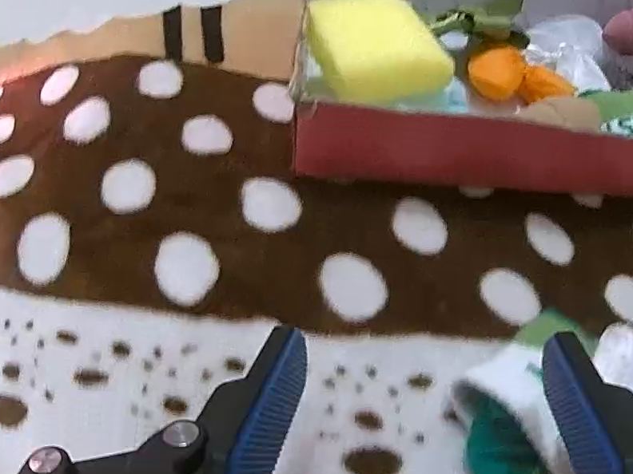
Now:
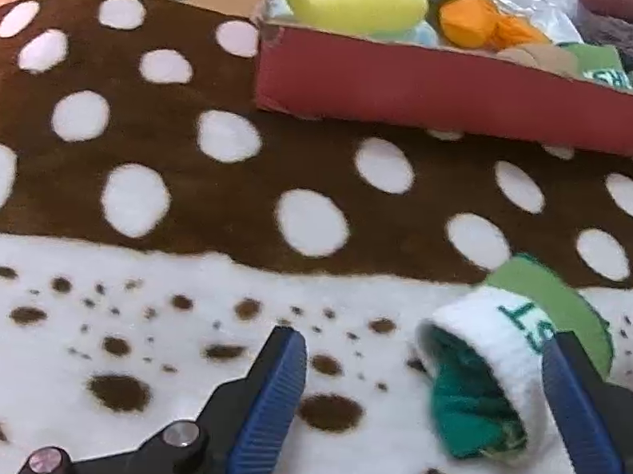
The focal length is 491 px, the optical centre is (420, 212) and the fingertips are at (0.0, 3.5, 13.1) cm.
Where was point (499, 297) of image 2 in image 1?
[530, 351]
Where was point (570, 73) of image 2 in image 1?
[593, 127]
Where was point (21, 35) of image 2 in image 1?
[64, 103]
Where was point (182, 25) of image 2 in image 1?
[220, 91]
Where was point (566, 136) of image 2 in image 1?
[595, 185]
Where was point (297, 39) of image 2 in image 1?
[330, 113]
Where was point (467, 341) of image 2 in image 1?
[498, 393]
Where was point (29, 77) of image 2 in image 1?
[74, 147]
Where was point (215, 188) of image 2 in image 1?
[260, 256]
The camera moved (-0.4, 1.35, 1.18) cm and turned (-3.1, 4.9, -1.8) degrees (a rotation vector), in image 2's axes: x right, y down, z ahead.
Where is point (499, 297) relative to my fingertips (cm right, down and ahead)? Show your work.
Match in image 1: (530, 351)
Lens distortion: too large to triangulate
Estimated depth ≈ 14.4 cm
Right of the camera = (x - centre x) * depth / focal length = (499 - 420) * 14.4 / 491 = 2.3 cm
Down from the camera = (y - centre y) * depth / focal length = (297 - 212) * 14.4 / 491 = 2.5 cm
Offset = (right, down, depth) - fingertips = (2.3, 2.5, 14.4) - (0.0, 3.5, 13.1) = (2.3, -1.0, 1.3) cm
Is that point where the fingertips would close? no
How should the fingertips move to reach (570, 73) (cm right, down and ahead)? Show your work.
Match in image 1: (593, 127)
Lens distortion: too large to triangulate
Estimated depth ≈ 22.1 cm
Right of the camera ≈ 7.2 cm
Down from the camera ≈ -6.7 cm
Offset = (right, down, depth) - fingertips = (7.2, -6.7, 22.1) - (0.0, 3.5, 13.1) = (7.2, -10.2, 9.0) cm
Is that point where the fingertips would close? no
